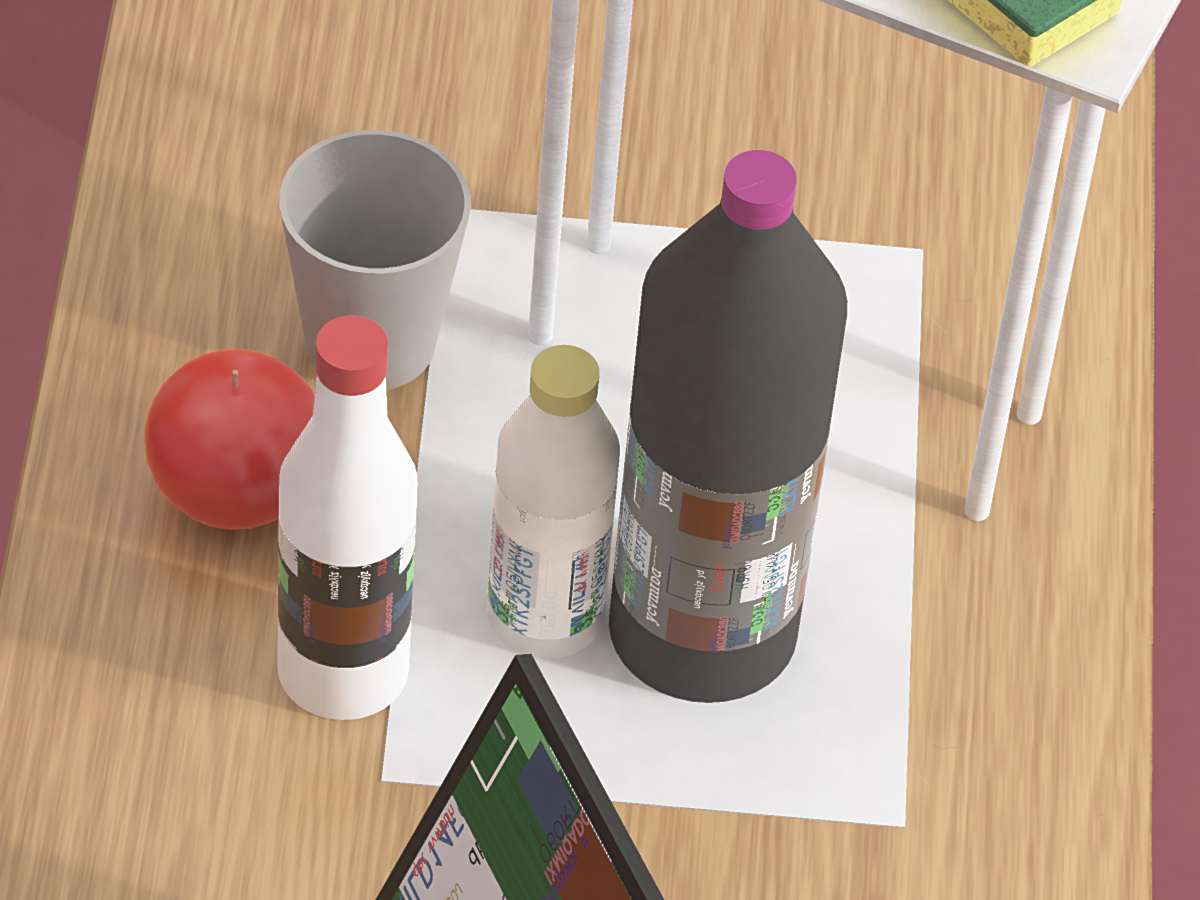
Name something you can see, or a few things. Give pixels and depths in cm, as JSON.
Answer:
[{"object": "cup", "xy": [376, 225], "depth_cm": 228.0}]

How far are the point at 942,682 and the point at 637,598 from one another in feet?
0.509

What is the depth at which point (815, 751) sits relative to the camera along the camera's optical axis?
215.9cm

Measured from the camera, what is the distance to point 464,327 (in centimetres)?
230.3

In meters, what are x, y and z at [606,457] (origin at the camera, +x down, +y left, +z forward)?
(0.003, -0.003, 2.091)

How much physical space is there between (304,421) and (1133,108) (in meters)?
0.500

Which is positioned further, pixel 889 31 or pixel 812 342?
pixel 889 31

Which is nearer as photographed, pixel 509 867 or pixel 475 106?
pixel 509 867

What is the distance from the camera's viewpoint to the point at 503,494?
2.109 m

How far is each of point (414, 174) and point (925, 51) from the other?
324 mm

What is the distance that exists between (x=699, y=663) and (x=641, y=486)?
109mm

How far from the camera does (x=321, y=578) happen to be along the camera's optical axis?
2074 millimetres

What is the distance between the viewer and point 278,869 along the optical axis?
2103mm

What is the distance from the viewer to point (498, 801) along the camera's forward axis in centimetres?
196.2

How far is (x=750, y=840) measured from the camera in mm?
2128

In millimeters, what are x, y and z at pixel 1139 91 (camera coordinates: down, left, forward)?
(-183, -276, 2429)

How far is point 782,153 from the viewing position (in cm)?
238.8

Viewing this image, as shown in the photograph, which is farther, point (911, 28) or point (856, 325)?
point (856, 325)
